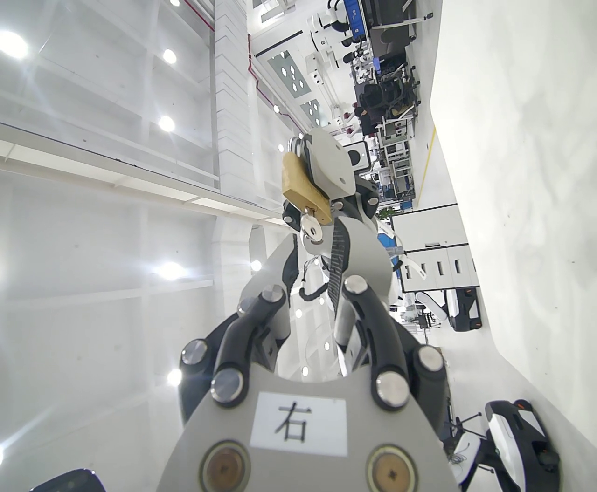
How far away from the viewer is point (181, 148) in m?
3.932

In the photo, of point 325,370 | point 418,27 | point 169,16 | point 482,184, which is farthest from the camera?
point 325,370

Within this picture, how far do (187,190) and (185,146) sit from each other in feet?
3.851

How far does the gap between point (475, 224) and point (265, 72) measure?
7016mm

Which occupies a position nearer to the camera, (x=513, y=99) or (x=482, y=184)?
(x=513, y=99)

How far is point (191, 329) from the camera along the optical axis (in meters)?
3.840

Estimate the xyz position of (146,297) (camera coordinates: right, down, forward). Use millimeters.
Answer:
(-2370, 967, 3390)

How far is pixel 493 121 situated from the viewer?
0.278 meters

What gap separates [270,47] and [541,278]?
23.112 feet

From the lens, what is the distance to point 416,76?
13.084 feet

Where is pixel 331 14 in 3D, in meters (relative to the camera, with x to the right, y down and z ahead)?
(0.500, -3.322, 3.164)

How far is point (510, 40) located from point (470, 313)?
10.283 feet

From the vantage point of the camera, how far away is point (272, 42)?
17.272 feet

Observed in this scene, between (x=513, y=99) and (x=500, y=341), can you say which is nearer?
(x=513, y=99)

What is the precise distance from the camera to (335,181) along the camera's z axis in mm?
158

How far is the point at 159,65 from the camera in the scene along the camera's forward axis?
12.188 ft

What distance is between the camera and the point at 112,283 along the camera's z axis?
3131 millimetres

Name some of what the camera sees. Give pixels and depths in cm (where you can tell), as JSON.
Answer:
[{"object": "key", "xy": [312, 229]}, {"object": "lock", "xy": [303, 186], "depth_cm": 14.8}]
